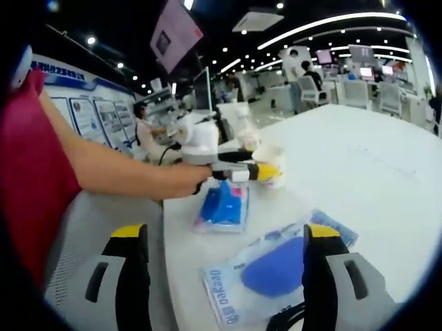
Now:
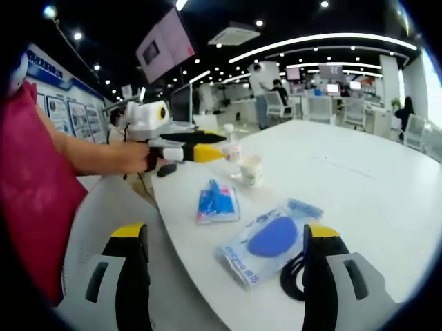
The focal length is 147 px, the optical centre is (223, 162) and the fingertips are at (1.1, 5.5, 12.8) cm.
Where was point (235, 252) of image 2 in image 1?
[221, 280]
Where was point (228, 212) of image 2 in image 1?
[229, 222]
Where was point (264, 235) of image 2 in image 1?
[267, 261]
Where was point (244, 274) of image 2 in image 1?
[221, 311]
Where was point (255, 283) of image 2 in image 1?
[231, 324]
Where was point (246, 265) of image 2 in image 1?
[229, 299]
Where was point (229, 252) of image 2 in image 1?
[213, 279]
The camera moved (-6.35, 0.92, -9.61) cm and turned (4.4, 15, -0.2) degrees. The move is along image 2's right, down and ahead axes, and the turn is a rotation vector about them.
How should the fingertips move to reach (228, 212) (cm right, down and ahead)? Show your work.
In image 1: (229, 222)
Lens distortion: small
With the camera's turn undone = (229, 222) rotated by (-4.4, -15, 0.2) degrees = (189, 237)
Disparity in x = 189 - 228 = -39 px
Pixels from centre = 189 - 223 = -34 px
Depth = (focal length × move right - pixels from centre × move ahead) / disparity = (147 × (-6.35) - (-34) × (-9.61)) / (-39) = (-933.45 - 326.74) / (-39) = -1260.19 / (-39) = 32.3 cm
Right of the camera ≈ 1.0 cm
Down from the camera ≈ 11.5 cm
Offset = (right, down, depth) - fingertips = (1.0, 11.5, 32.3) - (1.1, 5.5, 12.8) = (-0.1, 6.0, 19.5) cm
Between the fingers? no
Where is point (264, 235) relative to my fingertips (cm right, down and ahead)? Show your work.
In image 1: (267, 261)
Lens distortion: too large to triangulate
Depth by eye ≈ 26.1 cm
Right of the camera ≈ 8.1 cm
Down from the camera ≈ 14.6 cm
Offset = (right, down, depth) - fingertips = (8.1, 14.6, 26.1) - (1.1, 5.5, 12.8) = (7.0, 9.1, 13.3) cm
Between the fingers? no
